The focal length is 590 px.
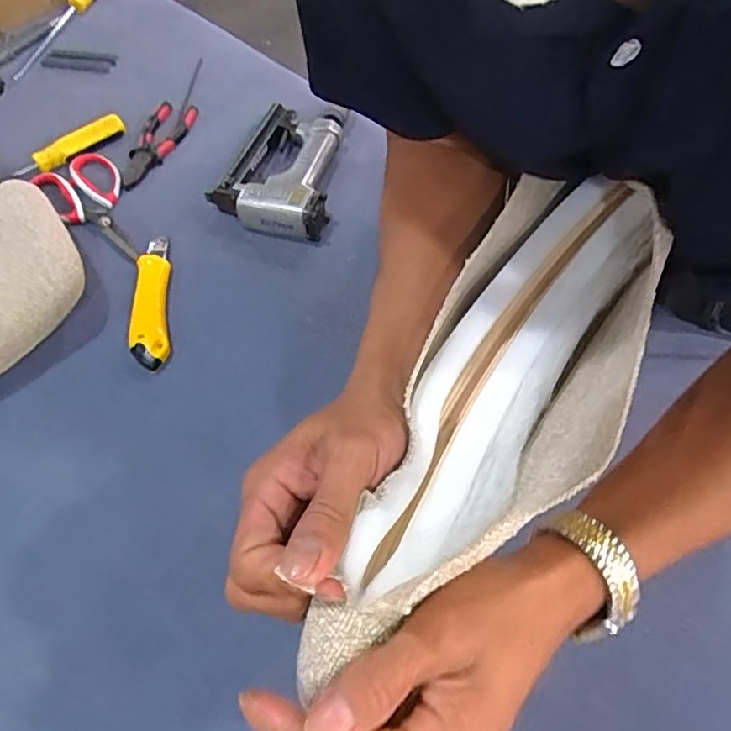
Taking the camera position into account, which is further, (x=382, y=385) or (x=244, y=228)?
(x=244, y=228)

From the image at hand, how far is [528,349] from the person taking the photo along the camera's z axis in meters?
0.320

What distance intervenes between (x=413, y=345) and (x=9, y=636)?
376 mm

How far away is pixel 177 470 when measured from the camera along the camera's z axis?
506mm

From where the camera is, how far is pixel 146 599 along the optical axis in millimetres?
448

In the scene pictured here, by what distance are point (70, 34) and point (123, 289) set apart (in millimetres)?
494

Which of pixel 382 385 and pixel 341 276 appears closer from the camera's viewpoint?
pixel 382 385

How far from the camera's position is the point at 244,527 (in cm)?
25.9

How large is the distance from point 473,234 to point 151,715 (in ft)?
1.294

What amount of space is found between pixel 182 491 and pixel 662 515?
367mm

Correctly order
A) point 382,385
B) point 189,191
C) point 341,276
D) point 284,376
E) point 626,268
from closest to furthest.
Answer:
1. point 382,385
2. point 626,268
3. point 284,376
4. point 341,276
5. point 189,191

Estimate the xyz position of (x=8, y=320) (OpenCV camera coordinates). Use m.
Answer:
(-0.316, -0.040, 0.524)

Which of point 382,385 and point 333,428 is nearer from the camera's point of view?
point 333,428

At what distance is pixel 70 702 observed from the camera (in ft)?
1.359

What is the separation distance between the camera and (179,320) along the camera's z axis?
594 mm

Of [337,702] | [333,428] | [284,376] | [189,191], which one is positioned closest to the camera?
[337,702]

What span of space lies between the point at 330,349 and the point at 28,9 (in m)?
0.728

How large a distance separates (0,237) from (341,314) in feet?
1.089

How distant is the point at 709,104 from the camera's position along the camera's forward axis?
0.231m

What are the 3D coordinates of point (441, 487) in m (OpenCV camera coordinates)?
(0.035, 0.057, 0.275)

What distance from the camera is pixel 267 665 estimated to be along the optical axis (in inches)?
16.78

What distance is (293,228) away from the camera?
63.2cm

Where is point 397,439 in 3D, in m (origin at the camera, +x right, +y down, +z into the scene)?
(0.015, 0.034, 0.276)
